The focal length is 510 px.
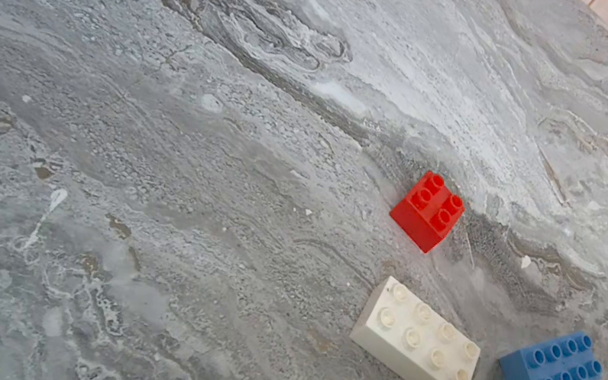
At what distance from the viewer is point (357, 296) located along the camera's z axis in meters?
0.266

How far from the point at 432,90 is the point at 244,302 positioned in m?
0.212

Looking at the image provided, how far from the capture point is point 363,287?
27.1 centimetres

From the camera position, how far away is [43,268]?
22.3 centimetres

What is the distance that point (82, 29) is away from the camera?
0.934 ft

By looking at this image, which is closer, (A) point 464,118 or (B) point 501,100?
(A) point 464,118

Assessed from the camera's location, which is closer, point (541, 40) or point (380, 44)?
point (380, 44)

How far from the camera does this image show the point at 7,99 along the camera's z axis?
25.4cm

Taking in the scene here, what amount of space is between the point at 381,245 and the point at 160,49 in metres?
0.145

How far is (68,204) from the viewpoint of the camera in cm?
23.9

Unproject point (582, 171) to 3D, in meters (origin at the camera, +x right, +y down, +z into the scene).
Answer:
(0.236, -0.017, 0.406)

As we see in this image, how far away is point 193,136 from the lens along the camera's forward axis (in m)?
0.277

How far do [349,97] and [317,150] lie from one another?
1.94 inches

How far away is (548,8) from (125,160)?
0.442m

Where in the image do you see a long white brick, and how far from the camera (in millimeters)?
(414,340), 242 millimeters

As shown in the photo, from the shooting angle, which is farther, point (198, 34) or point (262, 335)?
point (198, 34)

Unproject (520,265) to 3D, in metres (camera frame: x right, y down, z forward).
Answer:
(0.146, 0.047, 0.324)

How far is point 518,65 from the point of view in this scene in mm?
439
